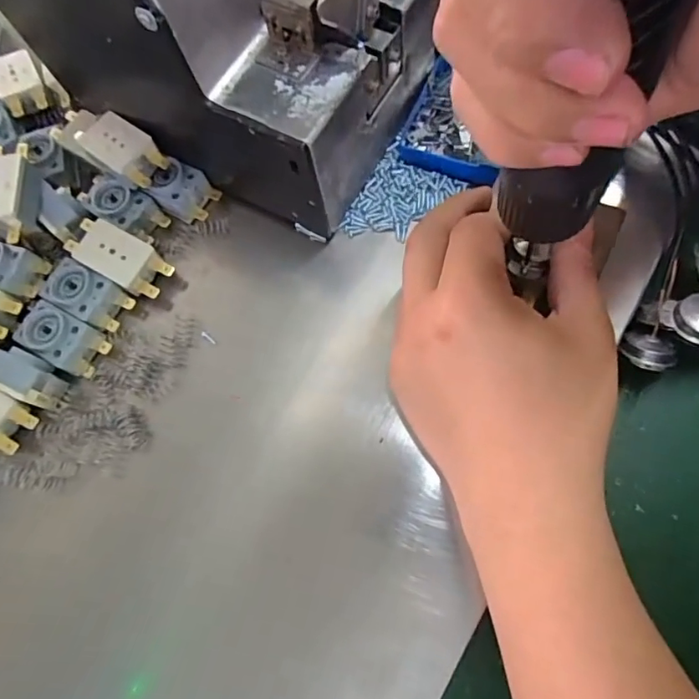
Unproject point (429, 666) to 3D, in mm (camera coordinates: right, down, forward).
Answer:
(62, 247, 399)

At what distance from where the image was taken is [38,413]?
10.70 inches

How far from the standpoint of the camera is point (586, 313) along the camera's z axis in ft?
0.668

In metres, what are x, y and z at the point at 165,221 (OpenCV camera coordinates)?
(-0.108, -0.075, 0.302)

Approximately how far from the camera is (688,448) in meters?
0.257

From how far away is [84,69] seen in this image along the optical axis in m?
0.304

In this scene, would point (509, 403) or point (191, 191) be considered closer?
point (509, 403)

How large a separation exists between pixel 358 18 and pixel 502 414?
18.5 centimetres

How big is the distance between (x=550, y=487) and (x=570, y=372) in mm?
43

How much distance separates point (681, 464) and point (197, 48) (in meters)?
0.295

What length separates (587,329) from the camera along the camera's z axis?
0.654ft

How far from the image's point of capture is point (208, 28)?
0.216 metres

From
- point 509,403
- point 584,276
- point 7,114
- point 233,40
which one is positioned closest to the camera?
point 509,403

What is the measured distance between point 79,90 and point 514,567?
0.345 meters

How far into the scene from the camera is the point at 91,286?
281 millimetres

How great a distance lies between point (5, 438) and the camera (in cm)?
26.4

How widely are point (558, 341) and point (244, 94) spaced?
0.171 meters

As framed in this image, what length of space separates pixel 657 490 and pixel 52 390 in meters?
0.314

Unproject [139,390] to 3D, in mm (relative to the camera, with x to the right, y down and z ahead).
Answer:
(-111, 22, 271)

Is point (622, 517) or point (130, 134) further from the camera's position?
point (130, 134)

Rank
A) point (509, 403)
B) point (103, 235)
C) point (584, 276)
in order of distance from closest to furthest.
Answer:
point (509, 403), point (584, 276), point (103, 235)

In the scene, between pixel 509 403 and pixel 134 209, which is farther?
pixel 134 209

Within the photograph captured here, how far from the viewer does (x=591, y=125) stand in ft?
0.371
